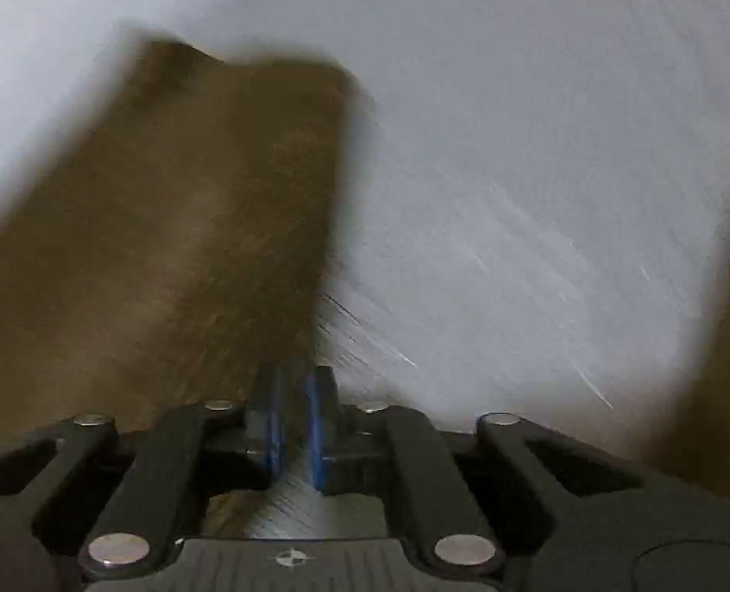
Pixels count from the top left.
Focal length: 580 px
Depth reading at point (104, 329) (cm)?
Approx. 26.0 centimeters
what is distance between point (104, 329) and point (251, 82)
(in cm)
Approx. 16.0 centimeters
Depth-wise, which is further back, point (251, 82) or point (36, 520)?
Point (251, 82)
